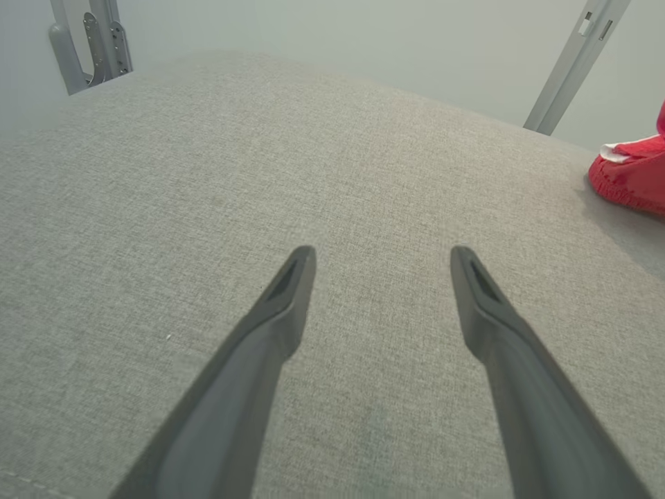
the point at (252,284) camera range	182 millimeters
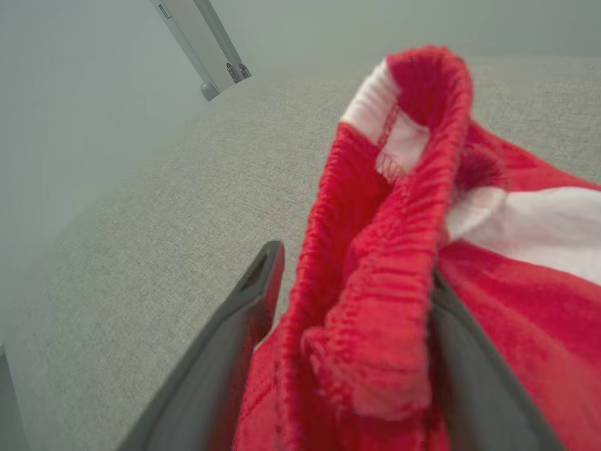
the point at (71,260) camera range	346 millimeters
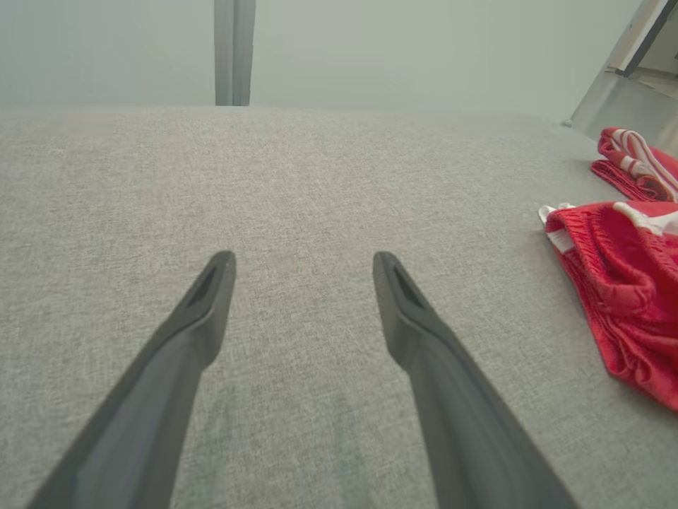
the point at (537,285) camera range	234 millimeters
